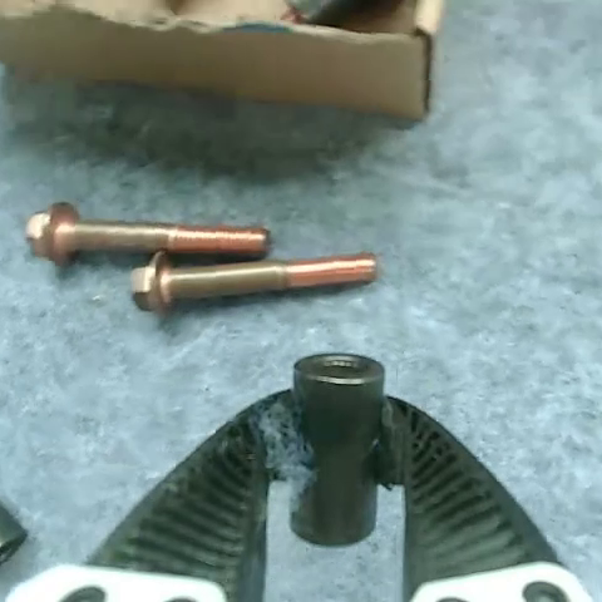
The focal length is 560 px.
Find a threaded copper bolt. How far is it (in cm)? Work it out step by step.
Pixel: (59, 232)
Opposite edges: (26, 235), (238, 227)
Size in the image = √((238 - 26)² + (235 - 227)²) = 212 px
True size ≈ 6.5 cm
Distance from the camera = focal length × true size / size in the image = 560 × 6.5 / 212 = 17.2 cm
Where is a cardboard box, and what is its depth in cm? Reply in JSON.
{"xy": [228, 47], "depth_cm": 14.5}
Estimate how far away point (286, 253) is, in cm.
18.2
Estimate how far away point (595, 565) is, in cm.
16.4
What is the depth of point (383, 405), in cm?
11.0
